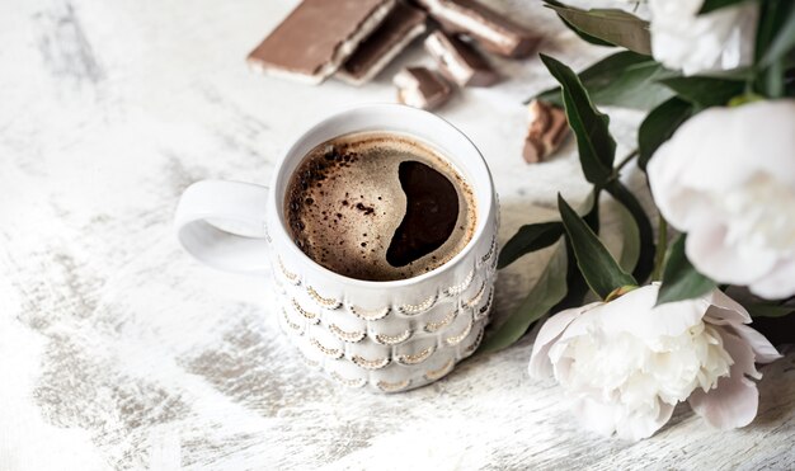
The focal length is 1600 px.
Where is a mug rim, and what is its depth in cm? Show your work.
Pixel: (408, 113)
Opposite edges: (271, 184), (494, 197)
Size in the image = √((494 − 271)² + (197 − 184)²) = 223 px
Physical size ≈ 8.5 cm
Depth = focal length × physical size ÷ size in the image = 1600 × 8.5 ÷ 223 = 61.0 cm
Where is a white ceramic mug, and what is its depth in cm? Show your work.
Pixel: (346, 305)
Opposite edges: (183, 193), (488, 320)
Size in the image = √((488 − 183)² + (320 − 193)²) = 330 px
Physical size ≈ 12.9 cm
Depth = focal length × physical size ÷ size in the image = 1600 × 12.9 ÷ 330 = 62.5 cm
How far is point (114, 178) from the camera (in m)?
0.717
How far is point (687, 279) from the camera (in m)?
0.536
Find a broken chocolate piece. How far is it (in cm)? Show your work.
Pixel: (460, 61)
Opposite edges: (426, 38), (493, 83)
Size in the image = √((493 − 426)² + (83 − 38)²) = 81 px
Physical size ≈ 3.7 cm
Depth = focal length × physical size ÷ size in the image = 1600 × 3.7 ÷ 81 = 73.1 cm
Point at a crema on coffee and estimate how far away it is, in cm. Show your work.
Pixel: (379, 206)
Opposite edges: (287, 198), (475, 216)
Size in the image = √((475 − 287)² + (216 − 198)²) = 189 px
Physical size ≈ 7.5 cm
Depth = focal length × physical size ÷ size in the image = 1600 × 7.5 ÷ 189 = 63.5 cm
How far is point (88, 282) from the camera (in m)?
0.690
